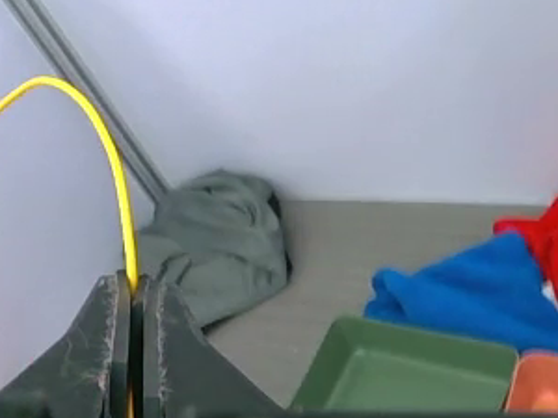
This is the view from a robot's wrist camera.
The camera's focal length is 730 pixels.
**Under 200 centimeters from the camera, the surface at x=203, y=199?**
Yep.

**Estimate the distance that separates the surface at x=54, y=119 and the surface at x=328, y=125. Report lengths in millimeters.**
~367 millimeters

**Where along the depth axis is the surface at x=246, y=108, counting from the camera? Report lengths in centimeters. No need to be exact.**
It's about 90 centimeters away.

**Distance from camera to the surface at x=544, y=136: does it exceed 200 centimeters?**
Nope.

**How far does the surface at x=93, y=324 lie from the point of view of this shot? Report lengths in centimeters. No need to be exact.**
Maybe 11 centimeters.

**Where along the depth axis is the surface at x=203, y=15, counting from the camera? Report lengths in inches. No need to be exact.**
Maybe 32 inches.

